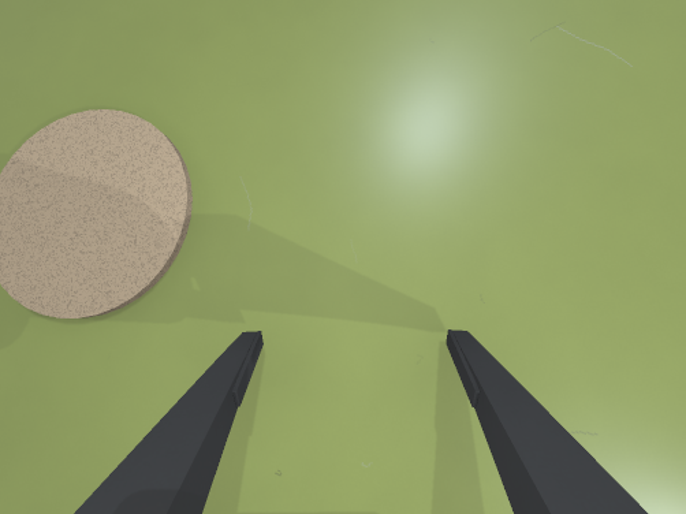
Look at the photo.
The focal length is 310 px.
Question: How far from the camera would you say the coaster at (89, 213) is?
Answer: Roughly 136 mm

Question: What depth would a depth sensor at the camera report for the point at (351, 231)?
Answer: Roughly 128 mm

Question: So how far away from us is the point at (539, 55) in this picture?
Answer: Roughly 134 mm

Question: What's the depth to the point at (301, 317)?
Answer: Roughly 125 mm

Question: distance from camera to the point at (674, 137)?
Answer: Roughly 123 mm

